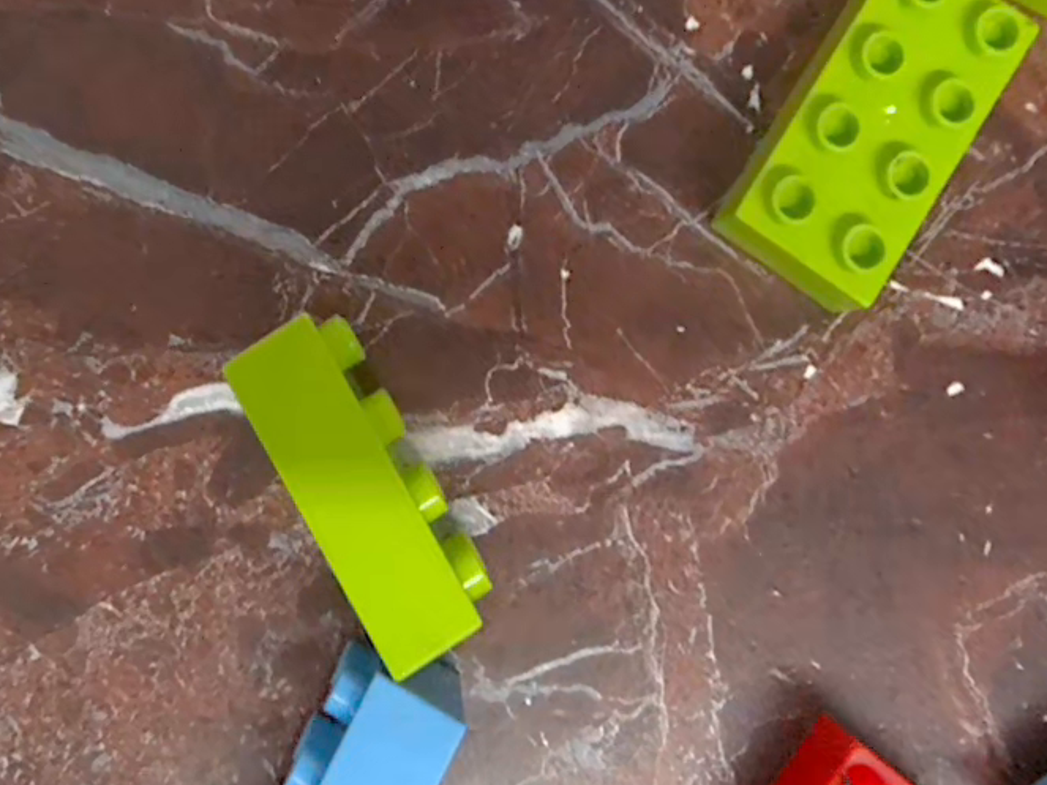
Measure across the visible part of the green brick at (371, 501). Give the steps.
Actual span ≈ 6.4 cm
Opposite edges: (274, 332), (454, 646)
Apparent span = √((454 - 274)² + (646 - 332)²) = 362 px
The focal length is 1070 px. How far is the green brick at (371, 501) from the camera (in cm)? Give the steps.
Depth = focal length · actual span / apparent span = 1070 · 6.4 / 362 = 18.9 cm
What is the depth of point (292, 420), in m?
0.20
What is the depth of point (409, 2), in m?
0.23
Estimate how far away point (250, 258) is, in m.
0.23
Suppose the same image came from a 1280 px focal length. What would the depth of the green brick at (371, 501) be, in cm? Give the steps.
Depth = focal length · actual span / apparent span = 1280 · 6.4 / 362 = 22.6 cm
